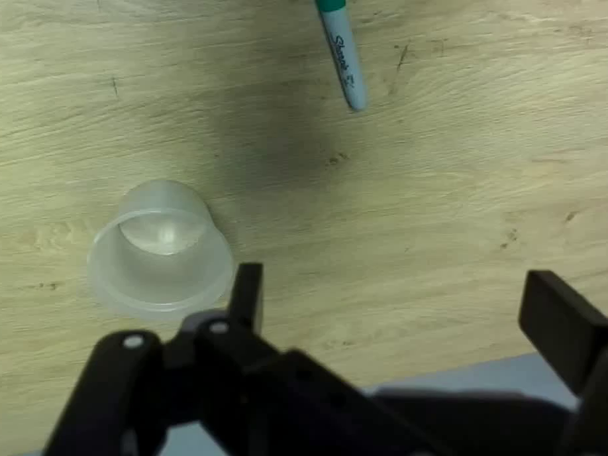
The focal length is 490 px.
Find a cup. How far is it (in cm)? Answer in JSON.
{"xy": [162, 261], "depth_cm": 48.2}
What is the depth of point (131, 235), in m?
0.466
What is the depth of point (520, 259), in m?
0.601
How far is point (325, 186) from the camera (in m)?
0.481
